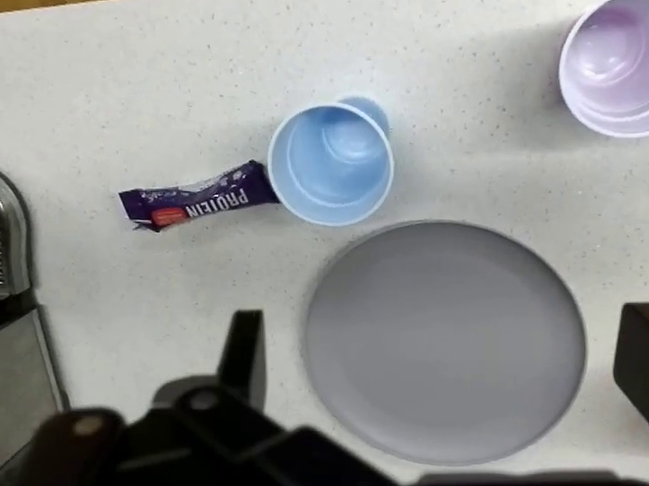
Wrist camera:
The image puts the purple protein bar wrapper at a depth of 598 millimeters.
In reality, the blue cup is 94 millimeters wide.
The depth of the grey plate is 624 millimeters.
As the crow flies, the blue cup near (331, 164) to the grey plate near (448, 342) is 212 millimeters.
